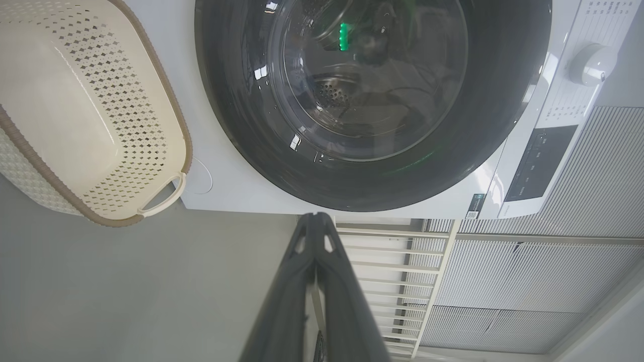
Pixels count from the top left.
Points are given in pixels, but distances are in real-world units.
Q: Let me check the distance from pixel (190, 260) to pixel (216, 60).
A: 50.9 cm or so.
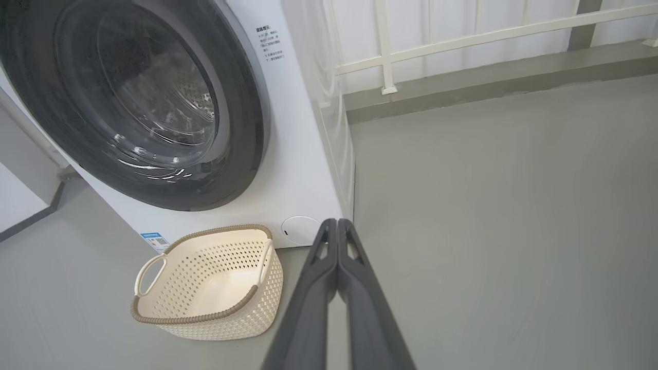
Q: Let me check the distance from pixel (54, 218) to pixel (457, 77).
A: 197.0 cm or so.
